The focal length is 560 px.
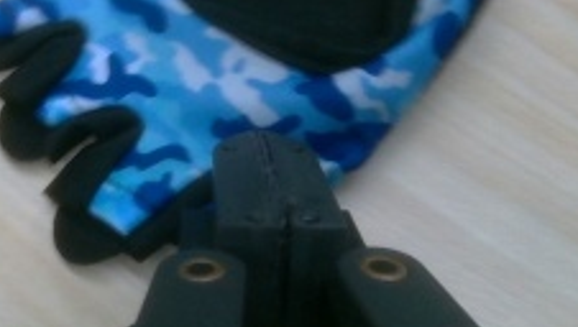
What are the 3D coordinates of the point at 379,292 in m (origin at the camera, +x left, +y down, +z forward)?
(-0.010, 0.015, 0.069)

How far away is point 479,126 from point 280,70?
51 mm

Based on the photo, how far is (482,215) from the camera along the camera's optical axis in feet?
0.407

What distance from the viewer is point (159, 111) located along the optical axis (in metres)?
0.100

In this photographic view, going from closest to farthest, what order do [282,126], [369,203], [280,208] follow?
[280,208], [282,126], [369,203]

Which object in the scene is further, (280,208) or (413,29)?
(413,29)

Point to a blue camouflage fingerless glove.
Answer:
(241, 26)

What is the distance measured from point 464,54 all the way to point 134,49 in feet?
0.254

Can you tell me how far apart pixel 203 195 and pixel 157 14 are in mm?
54

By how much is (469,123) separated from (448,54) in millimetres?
17

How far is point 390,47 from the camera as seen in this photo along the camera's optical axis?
12.6 centimetres

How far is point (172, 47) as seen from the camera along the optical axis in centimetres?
12.0

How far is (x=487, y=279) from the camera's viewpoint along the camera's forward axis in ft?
0.393

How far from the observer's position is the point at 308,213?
3.14 inches

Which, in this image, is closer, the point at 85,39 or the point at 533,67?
the point at 85,39

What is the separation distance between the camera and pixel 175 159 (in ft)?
0.313

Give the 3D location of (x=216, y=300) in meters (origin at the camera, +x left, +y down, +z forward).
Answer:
(0.009, 0.016, 0.064)

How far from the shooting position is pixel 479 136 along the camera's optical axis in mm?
130
